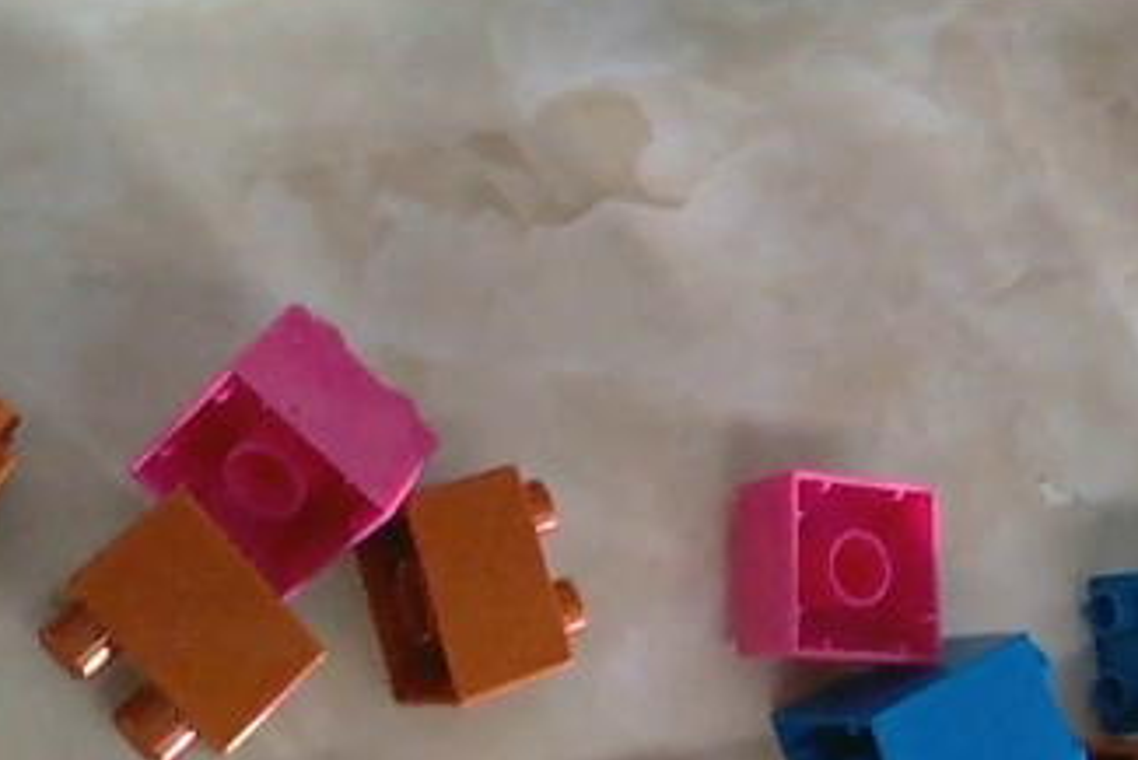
A gripper closing on one of the legos needs an opening of about 3.8cm.
